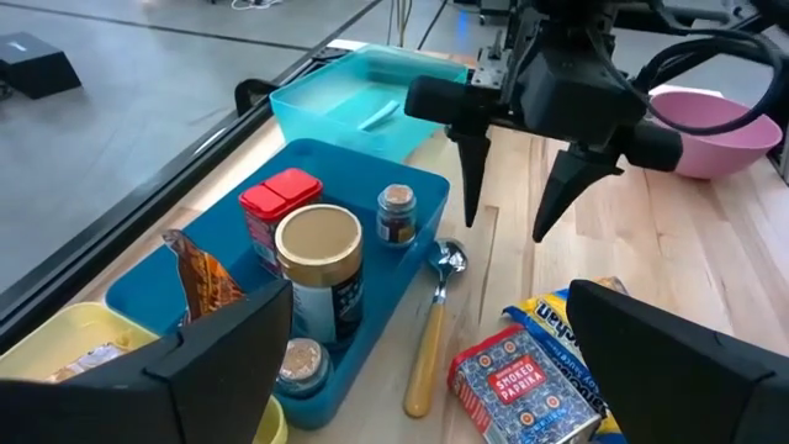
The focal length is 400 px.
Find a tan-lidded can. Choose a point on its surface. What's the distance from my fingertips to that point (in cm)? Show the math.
Where the fingertips would meet: at (435, 296), depth ≈ 11.0 cm
Tan-lidded can: at (318, 232), depth ≈ 27.6 cm
Forward = object depth − fingertip depth = 27.6 − 11.0 = 16.6 cm
Right of the fingertips ≈ -6.5 cm
Down from the fingertips ≈ -1.5 cm
Total distance = √(forward² + right² + down²) = √(16.6² + (-6.5)² + (-1.5)²) = 17.9 cm
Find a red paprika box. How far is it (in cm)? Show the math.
Pixel: (289, 190)
Opposite edges: (254, 247), (294, 168)
Apparent size = √((294 − 254)² + (247 − 168)²) = 89 px
Actual size ≈ 8.3 cm
Depth = focal length × actual size / apparent size = 400 × 8.3 / 89 = 37.3 cm
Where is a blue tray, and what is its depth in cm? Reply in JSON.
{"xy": [146, 294], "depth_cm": 31.9}
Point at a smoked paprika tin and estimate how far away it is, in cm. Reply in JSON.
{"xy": [524, 405], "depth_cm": 26.0}
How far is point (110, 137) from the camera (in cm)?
228.3
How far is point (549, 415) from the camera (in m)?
0.255
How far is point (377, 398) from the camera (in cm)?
30.5
